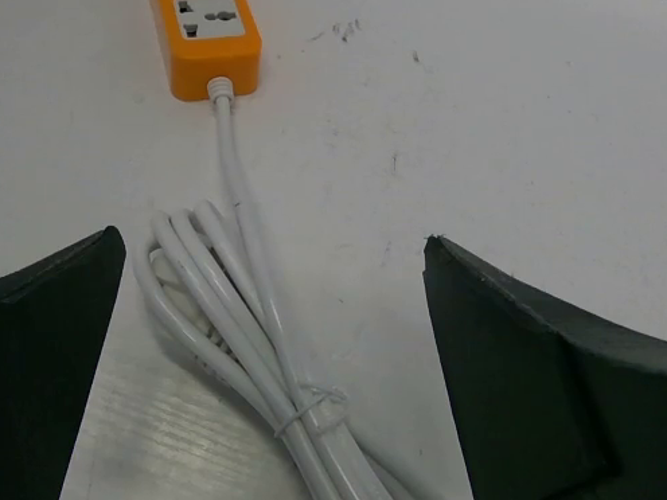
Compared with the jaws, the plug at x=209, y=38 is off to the left.
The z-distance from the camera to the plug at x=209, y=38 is 277 mm.
